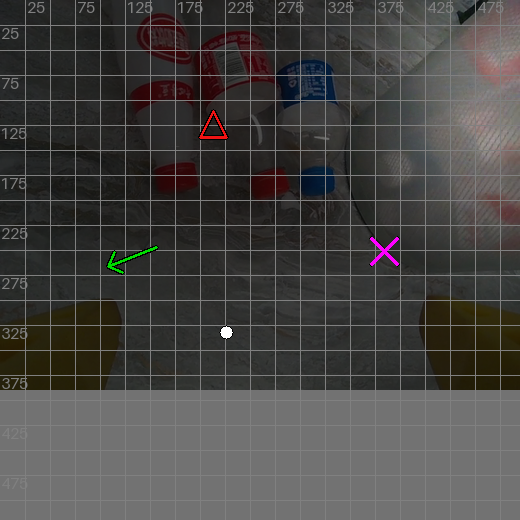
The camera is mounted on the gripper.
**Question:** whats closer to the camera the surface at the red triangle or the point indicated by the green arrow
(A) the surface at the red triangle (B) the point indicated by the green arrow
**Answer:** B

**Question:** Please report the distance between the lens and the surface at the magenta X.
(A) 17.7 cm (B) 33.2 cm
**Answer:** B

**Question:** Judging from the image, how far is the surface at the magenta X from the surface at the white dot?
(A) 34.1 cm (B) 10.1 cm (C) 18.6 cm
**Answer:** C

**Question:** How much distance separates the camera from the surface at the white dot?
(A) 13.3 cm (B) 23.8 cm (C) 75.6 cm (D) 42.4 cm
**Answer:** B

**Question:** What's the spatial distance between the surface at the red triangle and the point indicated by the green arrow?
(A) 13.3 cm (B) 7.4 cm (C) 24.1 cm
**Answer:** A

